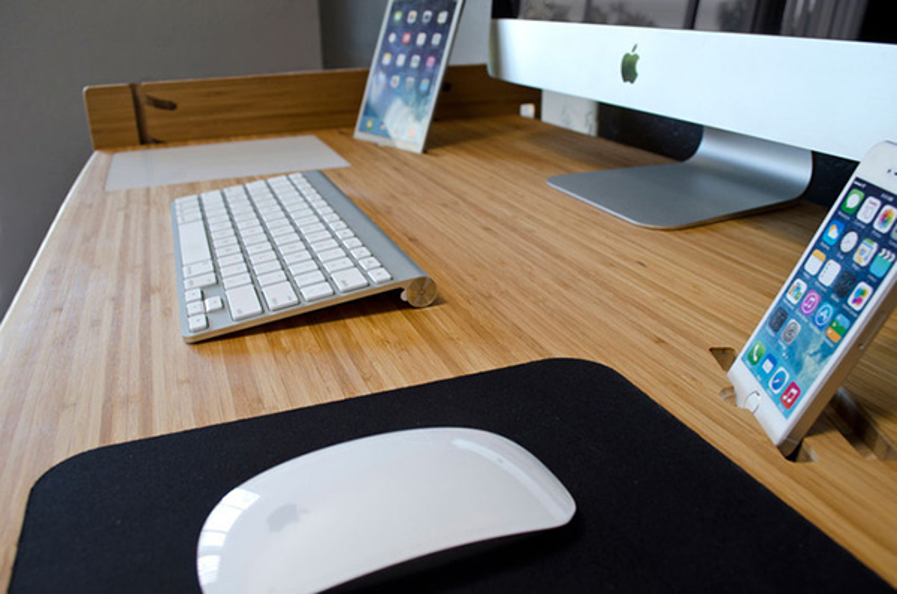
> Given the white computer mouse at pixel column 374, row 509 and the imac aluminum stand at pixel column 698, row 184, return the one closer to the camera. Use a full sentence.
Of the white computer mouse at pixel column 374, row 509 and the imac aluminum stand at pixel column 698, row 184, nearest the camera position is the white computer mouse.
> If you measured the white computer mouse at pixel column 374, row 509 with a tape, what would you get along its longest side? Use a full sentence.
The span of the white computer mouse at pixel column 374, row 509 along its longest direction is 11.4 centimetres.
> depth from camera for the white keyboard at pixel column 280, row 256
Use a full sentence.
From where the picture was taken, the white keyboard at pixel column 280, row 256 is about 43.5 centimetres away.
> How long is the imac aluminum stand at pixel column 698, row 184? Use a full sentence.
The longest visible dimension of the imac aluminum stand at pixel column 698, row 184 is 16.9 centimetres.
